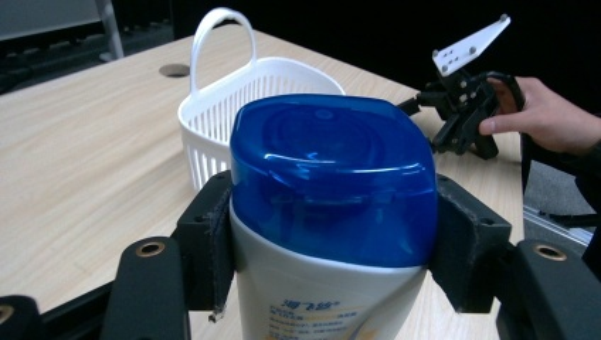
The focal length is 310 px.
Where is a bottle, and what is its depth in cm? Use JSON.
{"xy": [332, 204], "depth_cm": 6.6}
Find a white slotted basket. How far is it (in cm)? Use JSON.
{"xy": [274, 75], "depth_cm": 33.4}
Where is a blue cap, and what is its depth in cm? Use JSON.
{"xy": [335, 173], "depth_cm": 6.5}
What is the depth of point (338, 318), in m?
0.079
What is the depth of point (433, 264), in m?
0.086
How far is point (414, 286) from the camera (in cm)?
8.4
